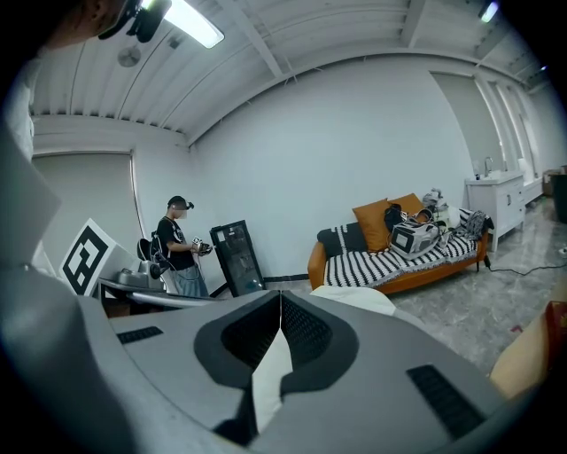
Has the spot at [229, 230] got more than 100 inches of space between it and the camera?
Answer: No.
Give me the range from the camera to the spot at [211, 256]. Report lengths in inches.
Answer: Approx. 81.5 inches.
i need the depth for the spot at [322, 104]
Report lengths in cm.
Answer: Approx. 129.0 centimeters.
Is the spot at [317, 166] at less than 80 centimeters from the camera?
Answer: No.
